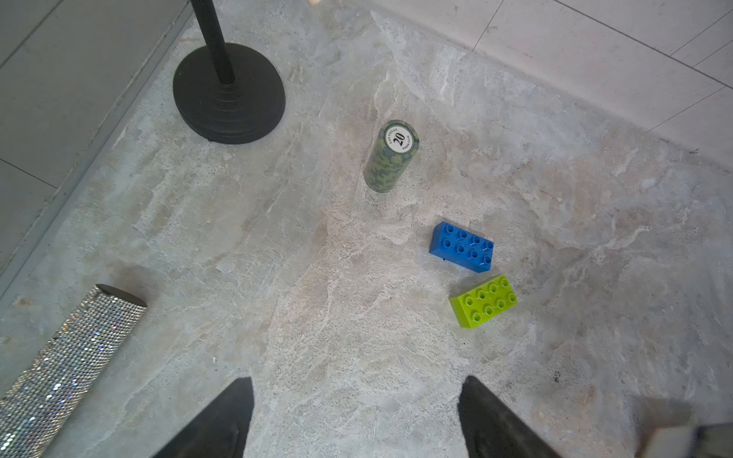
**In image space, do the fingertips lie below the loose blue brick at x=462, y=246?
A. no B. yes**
B

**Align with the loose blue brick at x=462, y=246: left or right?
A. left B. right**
B

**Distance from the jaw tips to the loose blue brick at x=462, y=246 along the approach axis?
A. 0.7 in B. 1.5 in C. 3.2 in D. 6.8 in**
D

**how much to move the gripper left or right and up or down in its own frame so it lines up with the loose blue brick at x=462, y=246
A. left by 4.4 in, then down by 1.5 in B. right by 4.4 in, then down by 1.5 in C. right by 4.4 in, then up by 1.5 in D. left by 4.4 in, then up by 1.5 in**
B

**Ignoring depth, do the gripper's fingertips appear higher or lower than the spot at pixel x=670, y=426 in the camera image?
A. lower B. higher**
B

